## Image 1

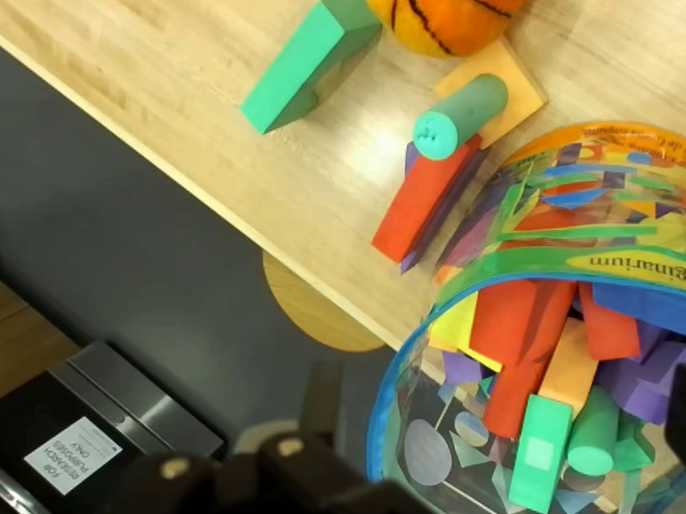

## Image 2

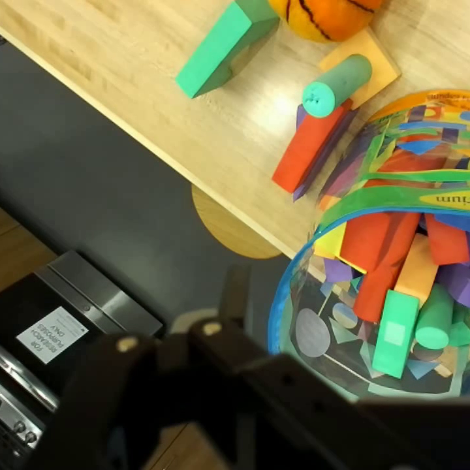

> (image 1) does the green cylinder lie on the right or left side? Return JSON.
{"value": "right"}
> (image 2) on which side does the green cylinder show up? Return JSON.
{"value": "right"}
